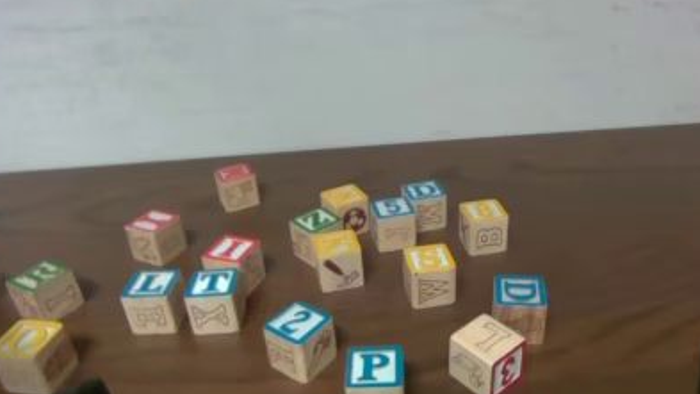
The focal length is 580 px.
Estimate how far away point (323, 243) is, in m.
0.401
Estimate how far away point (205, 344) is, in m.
0.362
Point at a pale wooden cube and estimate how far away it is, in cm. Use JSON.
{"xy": [34, 359], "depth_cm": 31.3}
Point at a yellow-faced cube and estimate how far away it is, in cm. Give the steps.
Location: (430, 261)
Endpoints: (429, 245), (429, 307)
Size in pixels = 307 - 245 = 62 px
Actual size: about 4.1 cm
Distance from the camera = focal length * actual size / size in pixels = 580 * 4.1 / 62 = 38.4 cm
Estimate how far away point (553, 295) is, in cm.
39.5
